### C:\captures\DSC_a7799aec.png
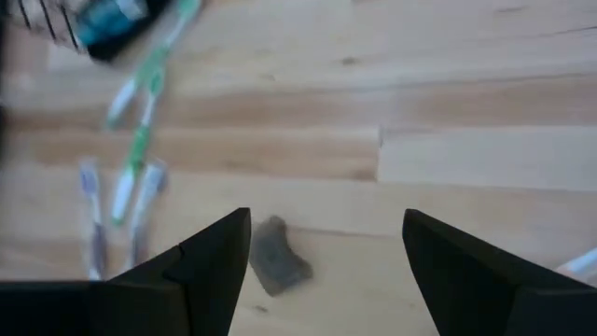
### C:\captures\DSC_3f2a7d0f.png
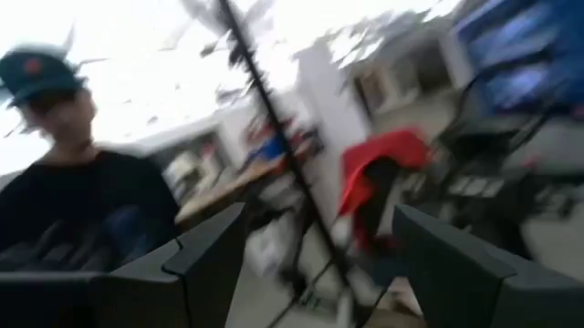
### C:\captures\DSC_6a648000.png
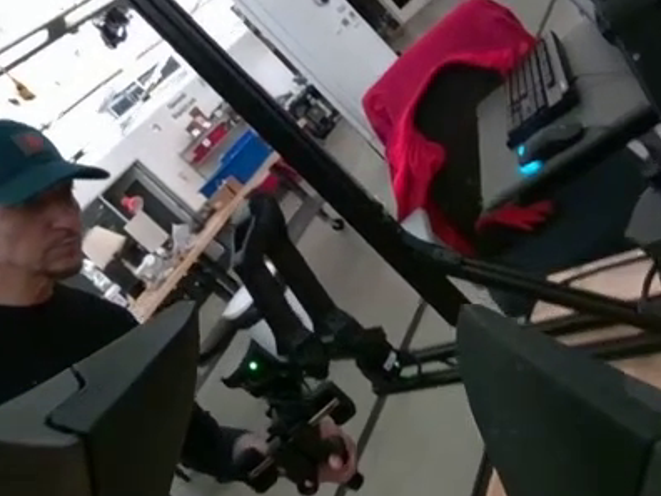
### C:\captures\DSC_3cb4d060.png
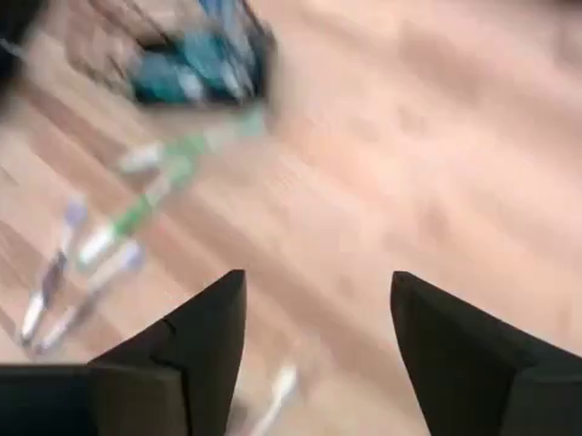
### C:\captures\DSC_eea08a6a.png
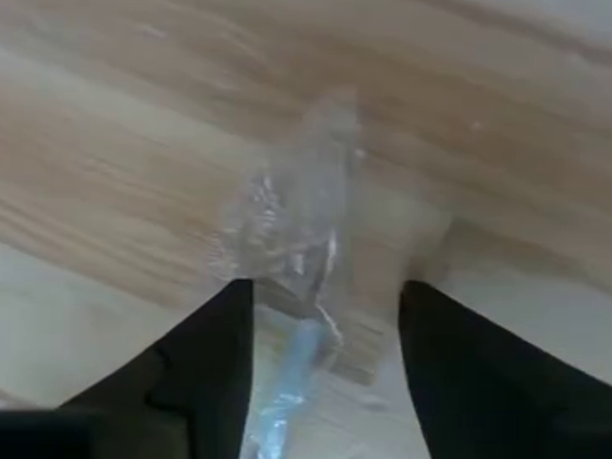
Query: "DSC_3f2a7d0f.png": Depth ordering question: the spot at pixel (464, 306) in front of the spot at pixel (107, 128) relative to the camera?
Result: Yes
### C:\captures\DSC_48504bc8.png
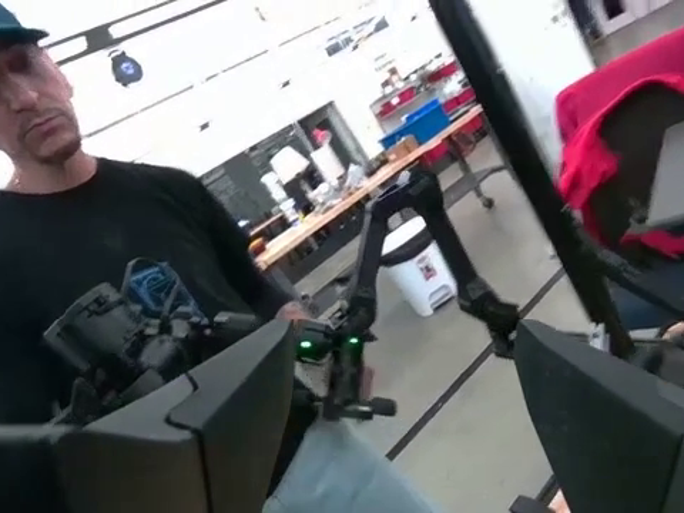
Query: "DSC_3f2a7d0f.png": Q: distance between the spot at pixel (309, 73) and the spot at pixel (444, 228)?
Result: Straight line: 457.3 centimeters.
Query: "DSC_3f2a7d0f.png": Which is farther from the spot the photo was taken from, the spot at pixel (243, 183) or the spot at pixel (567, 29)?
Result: Probably the spot at pixel (243, 183).
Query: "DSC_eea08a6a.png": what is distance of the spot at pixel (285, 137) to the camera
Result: Around 9.9 centimeters.
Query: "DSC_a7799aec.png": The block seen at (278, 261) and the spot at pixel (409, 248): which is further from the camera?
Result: The block seen at (278, 261).
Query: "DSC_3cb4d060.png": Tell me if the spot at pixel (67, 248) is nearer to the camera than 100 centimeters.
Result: Yes
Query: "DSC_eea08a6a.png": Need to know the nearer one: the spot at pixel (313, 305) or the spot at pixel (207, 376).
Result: I'd say the spot at pixel (207, 376).
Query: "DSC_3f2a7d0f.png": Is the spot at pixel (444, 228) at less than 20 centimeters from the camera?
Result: Yes
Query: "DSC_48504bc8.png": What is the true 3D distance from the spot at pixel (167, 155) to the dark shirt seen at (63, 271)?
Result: Just about 379.7 centimeters.
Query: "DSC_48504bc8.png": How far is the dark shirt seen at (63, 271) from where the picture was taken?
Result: 58.5 centimeters, roughly.
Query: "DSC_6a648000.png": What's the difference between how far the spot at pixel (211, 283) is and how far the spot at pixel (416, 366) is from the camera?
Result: 261.5 centimeters, approximately.
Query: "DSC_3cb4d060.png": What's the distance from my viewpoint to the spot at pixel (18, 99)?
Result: Looks like 50.5 centimeters.
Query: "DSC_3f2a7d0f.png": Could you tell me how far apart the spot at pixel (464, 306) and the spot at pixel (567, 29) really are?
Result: I'd say 89.8 centimeters.
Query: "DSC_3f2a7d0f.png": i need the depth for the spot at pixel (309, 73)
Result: Close to 443.4 centimeters.
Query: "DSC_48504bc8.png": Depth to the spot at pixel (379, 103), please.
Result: I'd say 486.4 centimeters.
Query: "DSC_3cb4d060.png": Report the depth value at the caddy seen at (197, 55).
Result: 39.7 centimeters or so.
